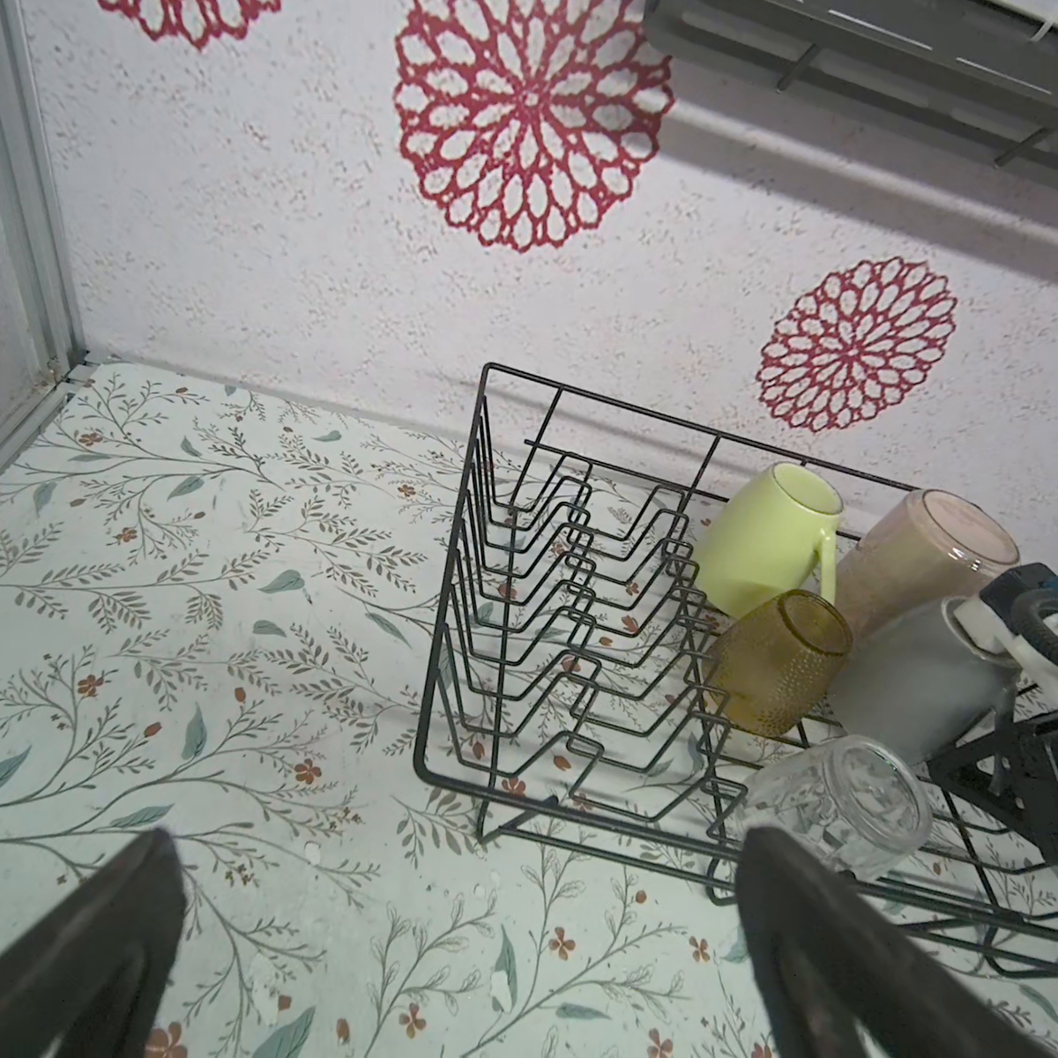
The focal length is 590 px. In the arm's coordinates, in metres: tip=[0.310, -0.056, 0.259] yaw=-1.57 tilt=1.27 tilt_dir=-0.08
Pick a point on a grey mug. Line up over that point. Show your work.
Grey mug: at (908, 677)
Going straight down, the gripper lands: below the image
Gap right in the image: about 0.365 m
Gap up in the image: about 0.189 m
Image right, in the arm's axes = (cos(yaw), sin(yaw)) = (cos(-1.57), sin(-1.57)) = (0.001, -1.000)
Image up, in the arm's axes = (-sin(yaw), cos(yaw)) = (1.000, 0.001)
Move = gap right * image right + gap up * image up = 0.365 * (0.001, -1.000) + 0.189 * (1.000, 0.001) = (0.189, -0.365) m
Goal = tip + move = (0.310, -0.056) + (0.189, -0.365) = (0.499, -0.421) m
Distance to move = sqrt(0.189^2 + (-0.365)^2) = 0.411 m
Lined up to begin with (within 0.02 m)? 0.411 >= 0.02, so no
